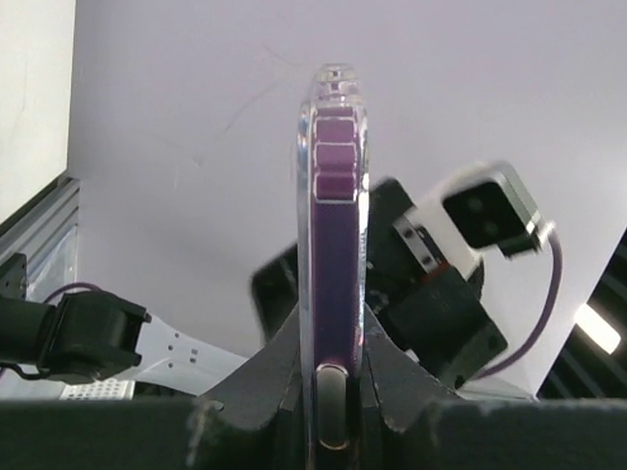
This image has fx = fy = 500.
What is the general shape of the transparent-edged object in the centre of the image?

Long, narrow and upright

Estimate the camera's range to point (82,218). Measure in mm. A rough figure will do. Write numbers in words.

Seven hundred fifty-four millimetres

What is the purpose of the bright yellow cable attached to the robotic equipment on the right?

The cable on the right is not bright yellow; it is a dull purple-grey colour.

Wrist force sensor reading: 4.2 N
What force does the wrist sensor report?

4.2 N

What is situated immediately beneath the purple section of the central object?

A shiny metallic piece with a rounded end is directly beneath the purple section.

